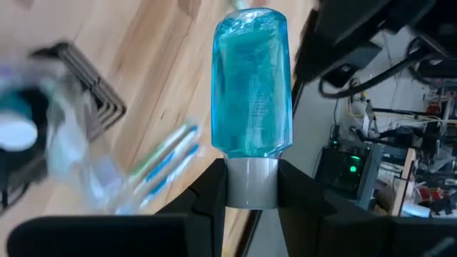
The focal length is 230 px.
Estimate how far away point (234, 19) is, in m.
0.101
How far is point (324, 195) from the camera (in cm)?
6.9
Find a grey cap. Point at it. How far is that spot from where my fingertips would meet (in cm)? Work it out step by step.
Where the fingertips would meet: at (250, 168), depth ≈ 10.9 cm
Grey cap: at (252, 183), depth ≈ 8.9 cm
Ahead = object depth - fingertip depth = 8.9 - 10.9 = -2.0 cm
Right of the fingertips ≈ -0.1 cm
Down from the fingertips ≈ 0.3 cm
Distance = √(ahead² + right² + down²) = √((-2.0)² + (-0.1)² + 0.3²) = 2.0 cm
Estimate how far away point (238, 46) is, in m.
0.097
